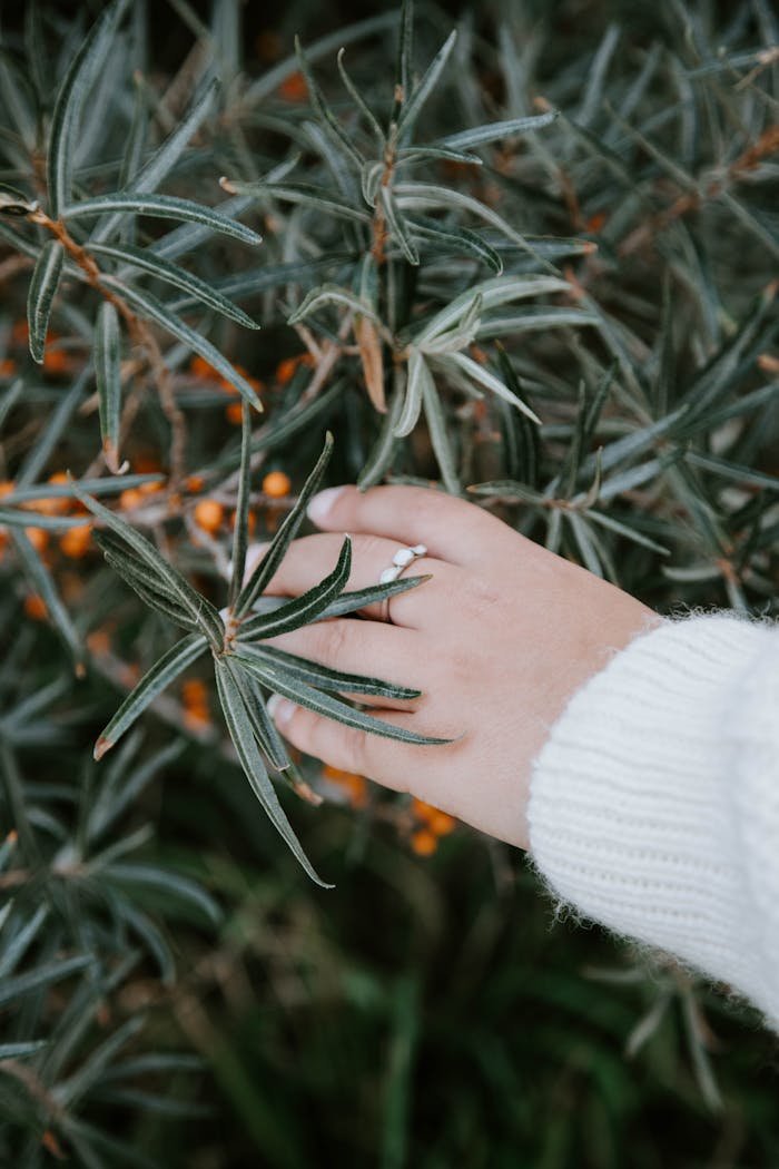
[request] Estimate depth: the silver ring located at (x=396, y=570). Report lengths in cm. No need to be exact.
[reply] about 31 cm
[request] the depth at the narrow green leaf located at (x=256, y=764) in cm? No need to be exact.
[reply] about 28 cm
[request] In the actual world, point (x=593, y=813) is how far from the silver ring located at (x=396, y=570) in cm? No need to be exact.
[reply] about 8 cm
